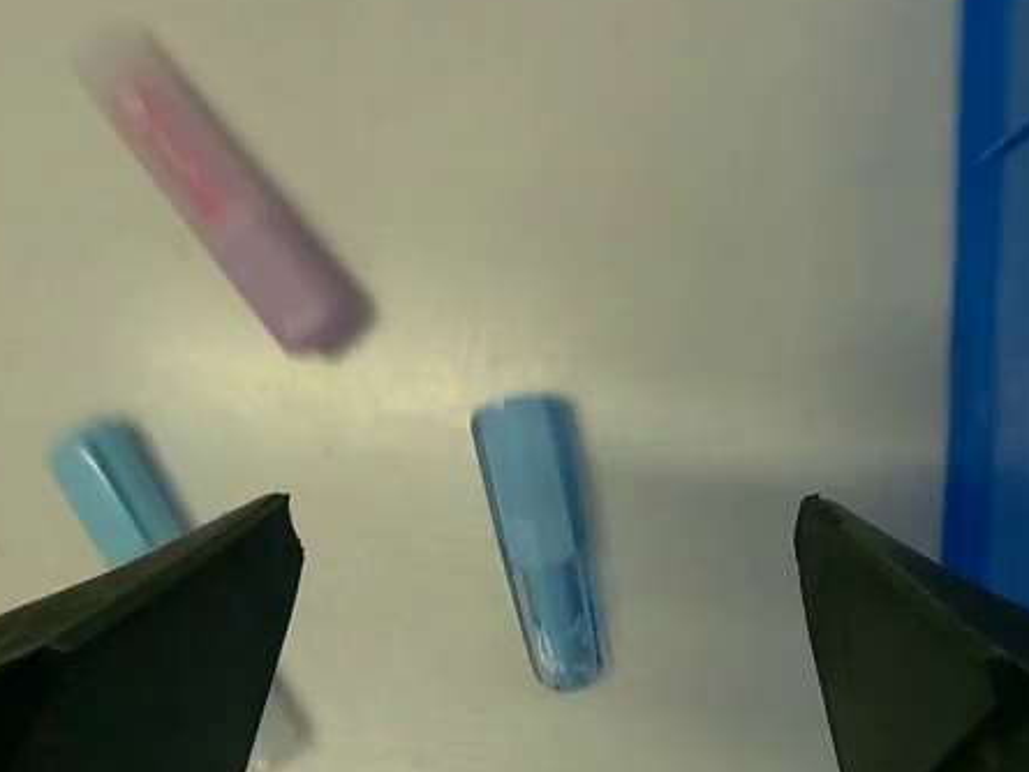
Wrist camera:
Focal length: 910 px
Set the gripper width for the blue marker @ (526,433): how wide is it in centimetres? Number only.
2.6
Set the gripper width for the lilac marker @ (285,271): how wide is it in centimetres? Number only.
2.6
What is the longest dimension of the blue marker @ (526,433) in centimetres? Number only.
8.7
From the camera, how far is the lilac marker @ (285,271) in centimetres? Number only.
27.0
